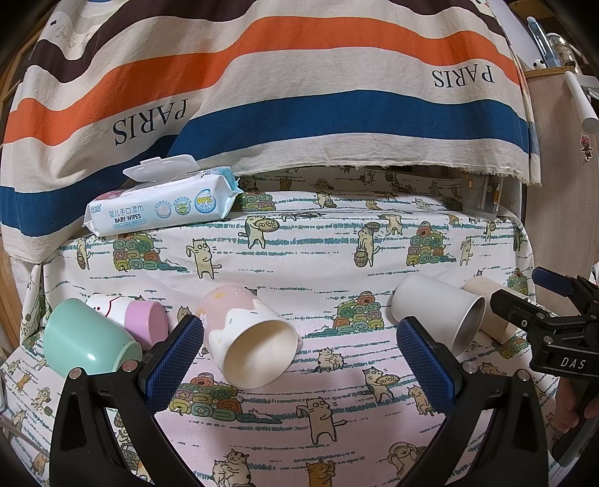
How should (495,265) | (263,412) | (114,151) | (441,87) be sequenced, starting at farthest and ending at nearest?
(495,265)
(441,87)
(114,151)
(263,412)

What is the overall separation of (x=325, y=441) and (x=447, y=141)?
1.425ft

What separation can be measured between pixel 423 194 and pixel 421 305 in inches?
10.46

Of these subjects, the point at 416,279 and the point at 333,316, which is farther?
the point at 333,316

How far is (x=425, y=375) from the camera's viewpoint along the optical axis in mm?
73

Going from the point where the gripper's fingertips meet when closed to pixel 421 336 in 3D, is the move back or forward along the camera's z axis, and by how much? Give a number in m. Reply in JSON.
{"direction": "back", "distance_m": 0.045}

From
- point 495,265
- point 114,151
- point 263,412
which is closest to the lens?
point 263,412

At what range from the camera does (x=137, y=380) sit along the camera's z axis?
0.057m

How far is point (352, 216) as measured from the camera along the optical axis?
27.7cm

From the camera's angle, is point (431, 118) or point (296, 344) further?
point (431, 118)

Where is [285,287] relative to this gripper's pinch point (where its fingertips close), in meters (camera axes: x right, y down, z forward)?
(-0.015, 0.011, 0.149)

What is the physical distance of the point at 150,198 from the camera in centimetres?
21.4

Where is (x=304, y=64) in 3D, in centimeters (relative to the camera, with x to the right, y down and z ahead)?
(0.9, -26.1, 24.5)

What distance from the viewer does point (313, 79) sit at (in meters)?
0.258

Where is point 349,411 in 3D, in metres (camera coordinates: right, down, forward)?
(0.047, 0.147, 0.170)

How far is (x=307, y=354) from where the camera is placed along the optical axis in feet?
0.829

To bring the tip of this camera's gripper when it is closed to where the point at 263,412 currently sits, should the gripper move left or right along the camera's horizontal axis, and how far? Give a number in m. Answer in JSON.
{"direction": "left", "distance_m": 0.031}

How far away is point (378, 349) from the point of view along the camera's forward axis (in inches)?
9.97

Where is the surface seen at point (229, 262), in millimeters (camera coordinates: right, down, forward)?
(-80, 14, 260)

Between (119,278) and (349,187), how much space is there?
0.415m

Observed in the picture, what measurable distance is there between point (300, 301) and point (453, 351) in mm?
215

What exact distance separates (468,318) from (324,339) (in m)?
0.197

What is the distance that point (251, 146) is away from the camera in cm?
30.5

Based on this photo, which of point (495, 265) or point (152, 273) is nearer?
point (152, 273)

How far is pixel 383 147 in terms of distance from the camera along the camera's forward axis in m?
0.281

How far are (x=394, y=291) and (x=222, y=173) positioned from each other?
0.289 meters

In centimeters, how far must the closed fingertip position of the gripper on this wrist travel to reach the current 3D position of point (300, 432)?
12.0
